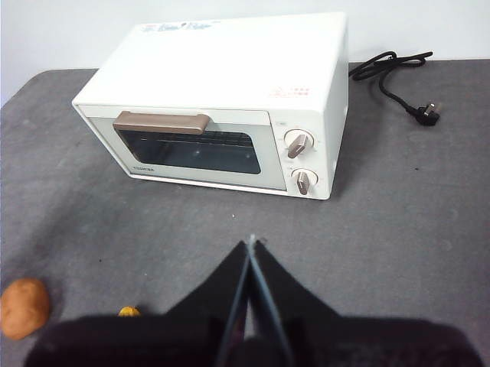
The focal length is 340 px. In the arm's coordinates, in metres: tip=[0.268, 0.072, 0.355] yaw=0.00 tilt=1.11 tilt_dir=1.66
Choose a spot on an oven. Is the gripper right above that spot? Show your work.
Oven: at (222, 99)
Going straight down, the gripper lands: below the image
Error right in the image ≈ -0.056 m
Error up in the image ≈ 0.286 m
Image right, in the arm's axes = (cos(yaw), sin(yaw)) = (cos(0.00), sin(0.00)) = (1.000, 0.000)
Image up, in the arm's axes = (-sin(yaw), cos(yaw)) = (0.000, 1.000)
Move = error right × image right + error up × image up = -0.056 × (1.000, 0.000) + 0.286 × (0.000, 1.000) = (-0.056, 0.286) m
Goal = tip + move = (0.268, 0.072) + (-0.056, 0.286) = (0.212, 0.358) m
Distance to move = √((-0.056)² + 0.286²) = 0.291 m
Lined up (within 0.02 m)? 0.291 ≥ 0.02, so no
